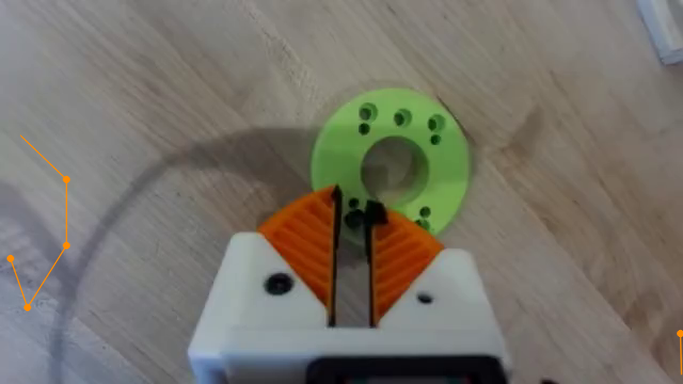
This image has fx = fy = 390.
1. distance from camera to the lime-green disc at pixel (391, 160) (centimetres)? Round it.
It's roughly 22 cm from the lens.
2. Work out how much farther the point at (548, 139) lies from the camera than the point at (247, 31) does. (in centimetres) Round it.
Approximately 3 cm.
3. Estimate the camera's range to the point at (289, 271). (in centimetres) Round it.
Maybe 15 cm.
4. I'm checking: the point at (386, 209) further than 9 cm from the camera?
yes
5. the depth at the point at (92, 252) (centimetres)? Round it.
That's 20 cm.
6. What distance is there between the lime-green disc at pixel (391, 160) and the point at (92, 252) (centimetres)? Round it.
It comes to 17 cm.
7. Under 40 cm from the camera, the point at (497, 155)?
yes
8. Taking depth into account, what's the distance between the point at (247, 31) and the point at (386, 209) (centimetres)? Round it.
~12 cm
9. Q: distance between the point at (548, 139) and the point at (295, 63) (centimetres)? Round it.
They're about 16 cm apart.
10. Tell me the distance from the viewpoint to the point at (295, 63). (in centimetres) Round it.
About 21 cm.
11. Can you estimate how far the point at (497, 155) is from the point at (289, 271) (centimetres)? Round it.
approx 15 cm
